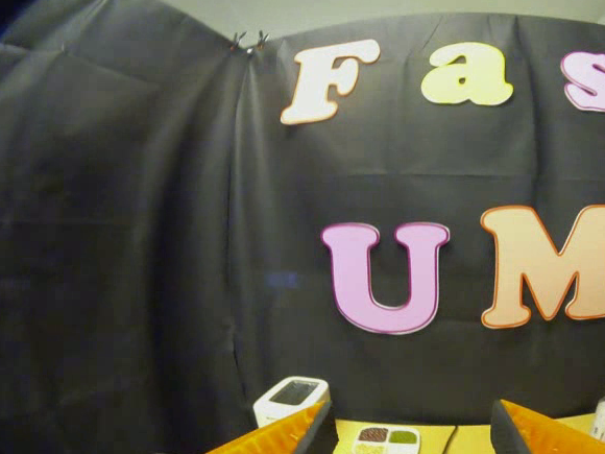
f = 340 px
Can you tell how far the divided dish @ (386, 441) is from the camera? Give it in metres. Approx. 0.592 m.
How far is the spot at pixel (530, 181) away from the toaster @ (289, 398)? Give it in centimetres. Approx. 75.9 cm.
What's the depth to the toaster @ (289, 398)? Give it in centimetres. Approx. 65.4 cm.
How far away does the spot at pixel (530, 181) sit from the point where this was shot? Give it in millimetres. Approx. 577 mm.
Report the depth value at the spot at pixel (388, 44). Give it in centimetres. Approx. 78.4 cm.
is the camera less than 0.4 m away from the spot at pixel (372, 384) No.
